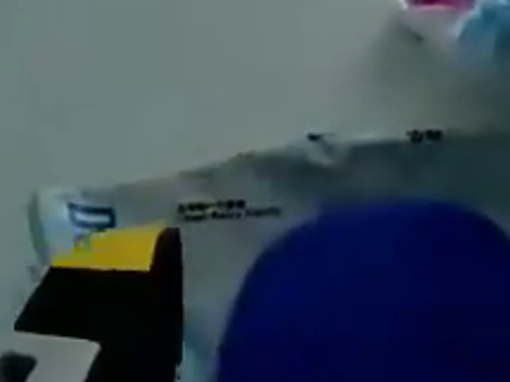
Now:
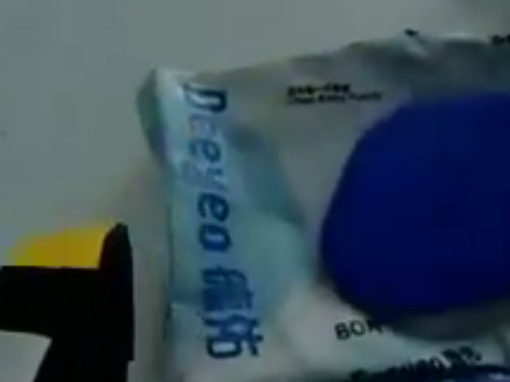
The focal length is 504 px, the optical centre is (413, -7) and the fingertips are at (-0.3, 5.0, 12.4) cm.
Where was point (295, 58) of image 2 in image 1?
[183, 172]
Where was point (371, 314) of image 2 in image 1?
out of view
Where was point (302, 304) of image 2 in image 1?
out of view
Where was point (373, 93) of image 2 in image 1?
[271, 208]
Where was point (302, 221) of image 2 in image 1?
[198, 349]
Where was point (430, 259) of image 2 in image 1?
out of view
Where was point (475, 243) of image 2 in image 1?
[385, 371]
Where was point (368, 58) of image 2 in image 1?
[263, 169]
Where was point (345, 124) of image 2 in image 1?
[241, 243]
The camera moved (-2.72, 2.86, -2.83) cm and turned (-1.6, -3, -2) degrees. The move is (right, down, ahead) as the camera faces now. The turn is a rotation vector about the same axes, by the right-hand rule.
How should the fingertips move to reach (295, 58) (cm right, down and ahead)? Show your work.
In image 1: (183, 172)
Lens distortion: too large to triangulate
Depth by eye ≈ 19.5 cm
Right of the camera ≈ -4.7 cm
Down from the camera ≈ 2.6 cm
Offset = (right, down, depth) − fingertips = (-4.7, 2.6, 19.5) − (-0.3, 5.0, 12.4) = (-4.4, -2.4, 7.1) cm
Would the fingertips close on that exact spot? no
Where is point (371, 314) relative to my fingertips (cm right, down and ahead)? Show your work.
In image 1: out of view, so can't triangulate
Depth by eye ≈ 13.5 cm
Right of the camera ≈ -1.3 cm
Down from the camera ≈ 10.1 cm
Offset = (right, down, depth) − fingertips = (-1.3, 10.1, 13.5) − (-0.3, 5.0, 12.4) = (-1.0, 5.1, 1.1) cm
Would the fingertips close on that exact spot? no
